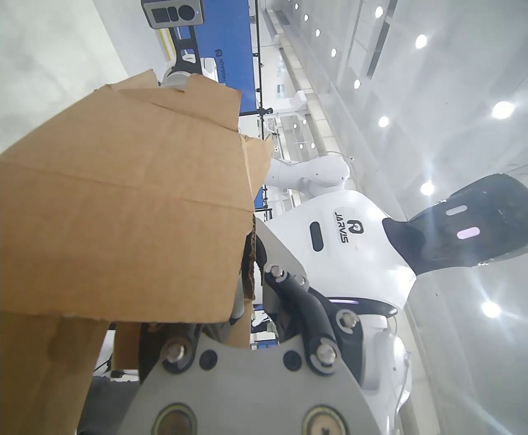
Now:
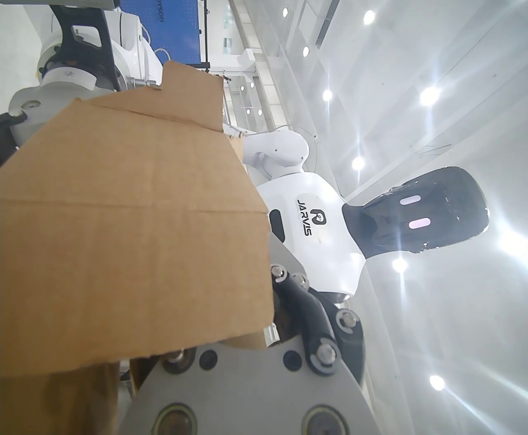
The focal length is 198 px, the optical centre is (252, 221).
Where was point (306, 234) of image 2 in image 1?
[342, 241]
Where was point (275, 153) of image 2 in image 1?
[316, 177]
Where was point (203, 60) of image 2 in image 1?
[258, 107]
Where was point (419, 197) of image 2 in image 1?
[465, 207]
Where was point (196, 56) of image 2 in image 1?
[253, 104]
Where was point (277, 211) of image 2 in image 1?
[317, 222]
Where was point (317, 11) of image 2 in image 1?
[366, 45]
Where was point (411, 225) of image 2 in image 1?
[459, 236]
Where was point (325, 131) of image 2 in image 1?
[384, 157]
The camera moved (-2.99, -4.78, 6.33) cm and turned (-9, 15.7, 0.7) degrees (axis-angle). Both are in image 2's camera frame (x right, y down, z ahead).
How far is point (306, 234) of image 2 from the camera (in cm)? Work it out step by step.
In image 1: (342, 241)
Lens distortion: small
Corrected for the turn = (342, 241) rotated by (9, -15.7, -0.7) degrees = (282, 209)
Shift in y = 209 - 234 = -25 px
Pixels from centre = 209 - 221 = -12 px
Depth = (focal length × move down - pixels from centre × move ahead) / shift = (198 × (-4.78) - (-12) × 6.33) / (-25) = (-946.44 - (-75.96)) / (-25) = -870.48 / (-25) = 34.8 cm
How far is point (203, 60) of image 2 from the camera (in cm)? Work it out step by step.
In image 1: (258, 107)
Lens distortion: too large to triangulate
Estimated depth ≈ 286.0 cm
